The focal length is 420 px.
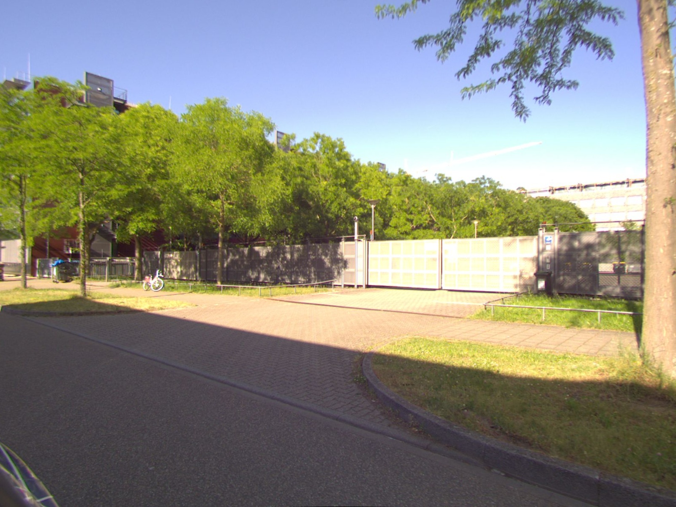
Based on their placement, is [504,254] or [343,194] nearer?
[504,254]

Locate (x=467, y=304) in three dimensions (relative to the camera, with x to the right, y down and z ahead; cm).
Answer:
(381, 145, 1235)

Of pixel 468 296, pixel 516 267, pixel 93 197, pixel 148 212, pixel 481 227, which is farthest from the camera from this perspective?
pixel 481 227

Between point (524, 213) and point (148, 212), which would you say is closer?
point (148, 212)

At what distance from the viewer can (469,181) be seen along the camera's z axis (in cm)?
4062

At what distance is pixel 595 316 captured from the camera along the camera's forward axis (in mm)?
8710

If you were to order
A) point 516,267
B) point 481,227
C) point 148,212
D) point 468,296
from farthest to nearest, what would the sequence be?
point 481,227
point 148,212
point 516,267
point 468,296

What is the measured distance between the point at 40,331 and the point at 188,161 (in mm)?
8843

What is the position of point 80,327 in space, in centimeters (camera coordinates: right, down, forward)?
(-590, 165, 975)

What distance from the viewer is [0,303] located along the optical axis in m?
14.4

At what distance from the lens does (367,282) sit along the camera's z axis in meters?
19.9

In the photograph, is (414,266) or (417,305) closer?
(417,305)

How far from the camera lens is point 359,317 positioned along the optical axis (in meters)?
10.3

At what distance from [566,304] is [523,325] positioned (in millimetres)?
3056

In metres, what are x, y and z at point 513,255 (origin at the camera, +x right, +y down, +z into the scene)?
(6.53, 0.09, 15.61)

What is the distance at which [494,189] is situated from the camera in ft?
125

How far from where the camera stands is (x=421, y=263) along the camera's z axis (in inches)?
714

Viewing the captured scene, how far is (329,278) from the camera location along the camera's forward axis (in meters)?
21.5

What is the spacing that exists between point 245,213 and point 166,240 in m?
24.1

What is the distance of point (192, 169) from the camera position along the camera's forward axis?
15.7 m

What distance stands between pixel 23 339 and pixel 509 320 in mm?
9859

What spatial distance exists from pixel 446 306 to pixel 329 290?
272 inches

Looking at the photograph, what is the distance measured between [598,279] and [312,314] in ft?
31.4
